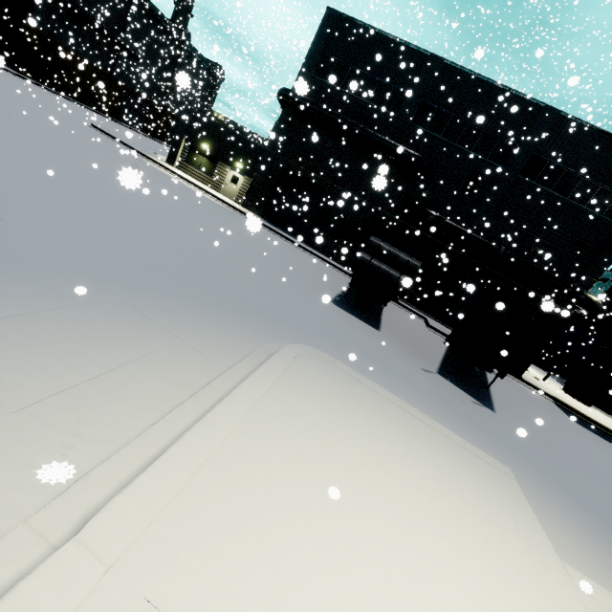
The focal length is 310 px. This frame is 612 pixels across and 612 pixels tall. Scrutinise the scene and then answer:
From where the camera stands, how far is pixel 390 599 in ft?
9.18

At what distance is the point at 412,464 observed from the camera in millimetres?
4855

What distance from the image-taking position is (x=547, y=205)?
2019cm

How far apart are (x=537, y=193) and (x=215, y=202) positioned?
21957mm

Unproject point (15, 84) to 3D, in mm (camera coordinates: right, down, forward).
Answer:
(-24156, -18425, 25469)

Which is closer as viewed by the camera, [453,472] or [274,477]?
[274,477]

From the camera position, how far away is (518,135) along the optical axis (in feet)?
65.5

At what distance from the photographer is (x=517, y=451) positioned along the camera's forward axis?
830cm

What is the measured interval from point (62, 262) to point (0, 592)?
512 centimetres

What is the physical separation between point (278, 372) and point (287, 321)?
3231mm

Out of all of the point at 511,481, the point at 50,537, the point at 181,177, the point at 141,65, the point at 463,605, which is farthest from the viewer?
the point at 141,65

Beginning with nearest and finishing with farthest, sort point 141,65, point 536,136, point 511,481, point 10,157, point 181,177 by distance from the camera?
1. point 511,481
2. point 10,157
3. point 536,136
4. point 181,177
5. point 141,65

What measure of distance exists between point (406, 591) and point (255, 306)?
641 cm

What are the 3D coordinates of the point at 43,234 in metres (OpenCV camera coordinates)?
(-5.21, -1.41, 6.07)

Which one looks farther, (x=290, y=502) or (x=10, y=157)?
(x=10, y=157)

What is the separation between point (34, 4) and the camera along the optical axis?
31.9 meters

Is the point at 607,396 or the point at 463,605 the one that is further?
the point at 607,396

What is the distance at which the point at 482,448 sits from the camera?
24.0ft

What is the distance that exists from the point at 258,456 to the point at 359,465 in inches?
60.5

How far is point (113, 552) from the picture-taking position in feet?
6.93

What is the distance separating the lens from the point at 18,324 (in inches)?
150

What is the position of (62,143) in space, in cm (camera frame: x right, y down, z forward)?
(-1135, -756, 1427)

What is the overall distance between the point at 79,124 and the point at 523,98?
102 feet
